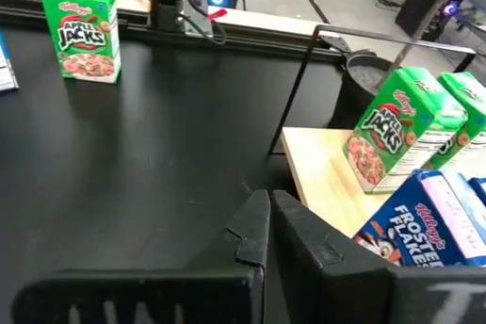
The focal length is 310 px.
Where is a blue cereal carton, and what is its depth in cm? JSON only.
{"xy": [431, 230], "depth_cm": 19.1}
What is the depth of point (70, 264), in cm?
27.5
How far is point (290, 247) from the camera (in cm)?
7.7
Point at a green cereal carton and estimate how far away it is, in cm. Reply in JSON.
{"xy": [414, 115], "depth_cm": 28.4}
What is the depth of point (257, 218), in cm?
8.2
